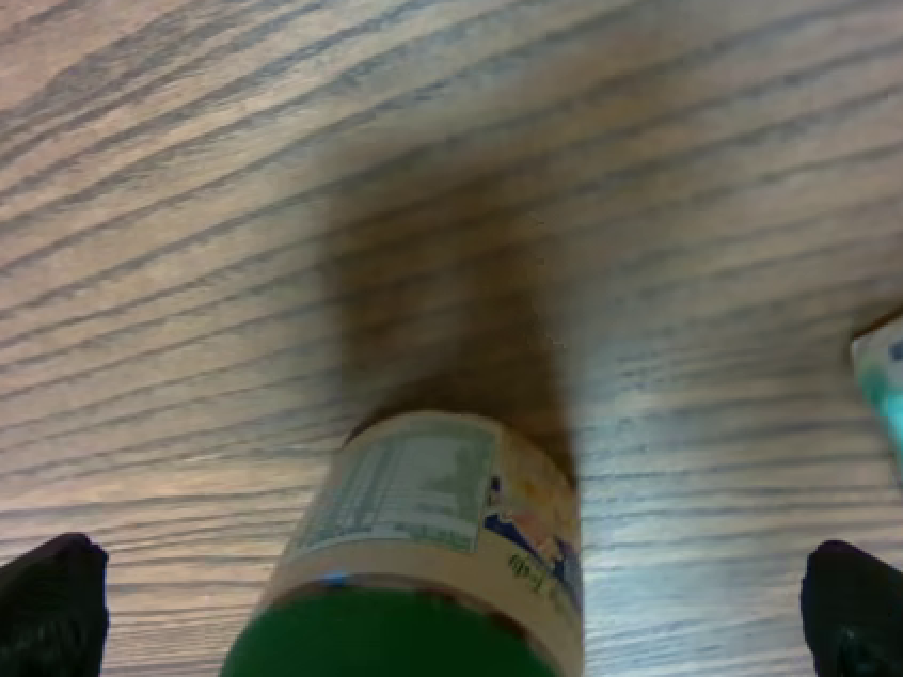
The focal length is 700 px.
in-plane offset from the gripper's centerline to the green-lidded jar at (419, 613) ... 0.8 cm left, then 1.7 cm down.
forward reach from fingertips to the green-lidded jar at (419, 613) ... 0.9 cm.
